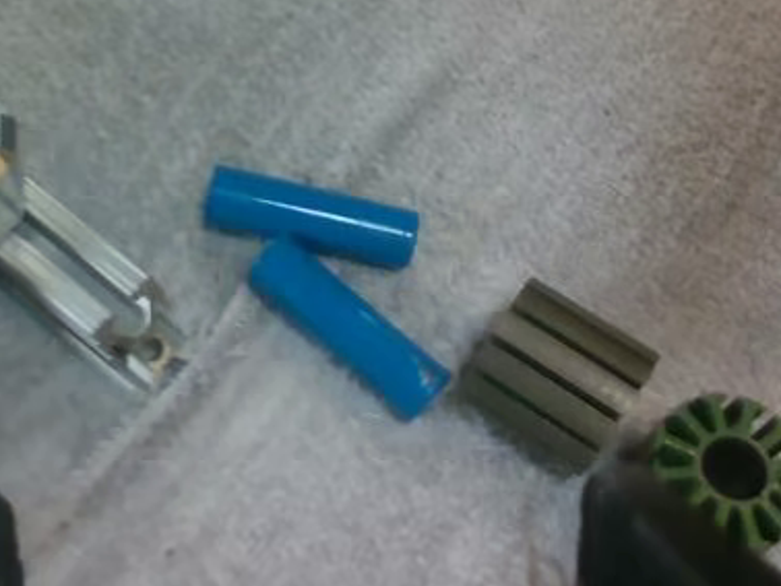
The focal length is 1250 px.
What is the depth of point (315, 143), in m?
0.407
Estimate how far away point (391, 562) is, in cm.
34.0
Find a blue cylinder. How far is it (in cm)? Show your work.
Location: (290, 277)
Opposite edges: (263, 253), (431, 400)
Size in pixels = √((431 - 263)² + (400 - 253)²) = 223 px
Actual size ≈ 6.4 cm
Depth = focal length × actual size / size in pixels = 1250 × 6.4 / 223 = 35.9 cm
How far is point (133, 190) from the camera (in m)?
0.395
